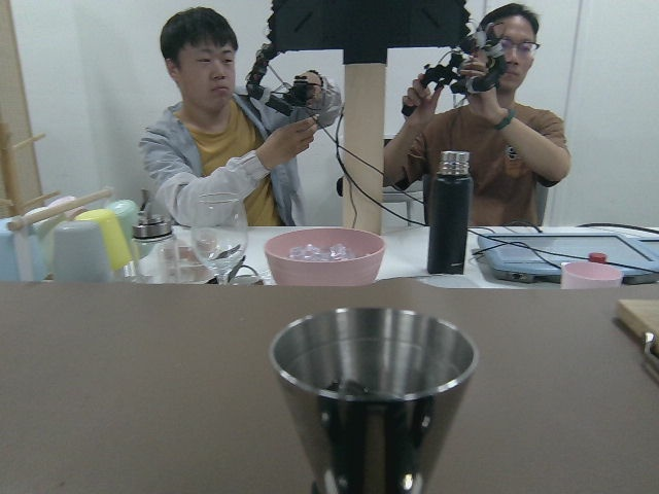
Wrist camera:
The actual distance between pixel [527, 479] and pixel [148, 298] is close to 42.5cm.
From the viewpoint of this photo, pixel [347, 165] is 111.5cm away.
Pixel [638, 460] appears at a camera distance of 29.1cm.
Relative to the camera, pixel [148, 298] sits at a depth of 54.6cm.
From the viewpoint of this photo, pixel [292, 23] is 105.3cm away.
